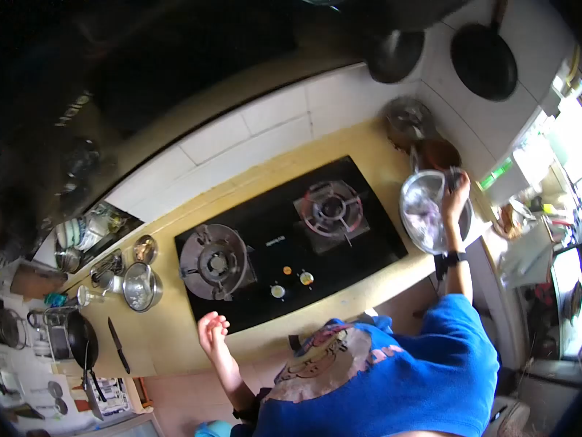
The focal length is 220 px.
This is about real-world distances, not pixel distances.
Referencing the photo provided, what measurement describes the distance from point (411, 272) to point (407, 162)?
1.417 feet

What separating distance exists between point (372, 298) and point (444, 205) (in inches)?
13.59

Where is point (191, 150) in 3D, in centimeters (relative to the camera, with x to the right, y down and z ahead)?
(-29.5, -20.3, 59.6)

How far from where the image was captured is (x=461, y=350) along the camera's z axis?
174mm

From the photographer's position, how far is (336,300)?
2.142ft

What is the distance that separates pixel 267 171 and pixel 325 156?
0.713ft

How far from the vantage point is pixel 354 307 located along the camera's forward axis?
2.044 feet

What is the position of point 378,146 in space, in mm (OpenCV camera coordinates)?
(338, -276, 782)

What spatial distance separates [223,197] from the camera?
32.16 inches

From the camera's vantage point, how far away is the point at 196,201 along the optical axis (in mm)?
798

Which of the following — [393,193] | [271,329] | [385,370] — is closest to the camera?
[385,370]

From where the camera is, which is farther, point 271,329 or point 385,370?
point 271,329

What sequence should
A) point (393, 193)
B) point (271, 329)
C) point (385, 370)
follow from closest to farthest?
point (385, 370)
point (271, 329)
point (393, 193)

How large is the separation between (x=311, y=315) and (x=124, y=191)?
725 mm

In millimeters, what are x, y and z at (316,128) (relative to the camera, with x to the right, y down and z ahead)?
(91, -314, 737)

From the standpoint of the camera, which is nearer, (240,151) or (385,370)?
(385,370)

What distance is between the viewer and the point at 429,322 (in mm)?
295

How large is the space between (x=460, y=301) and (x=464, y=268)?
113mm

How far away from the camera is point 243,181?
0.799m

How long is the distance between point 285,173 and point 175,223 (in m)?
0.477

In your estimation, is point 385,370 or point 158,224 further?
point 158,224

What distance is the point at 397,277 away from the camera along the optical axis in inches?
24.81

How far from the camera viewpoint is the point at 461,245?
1.424ft
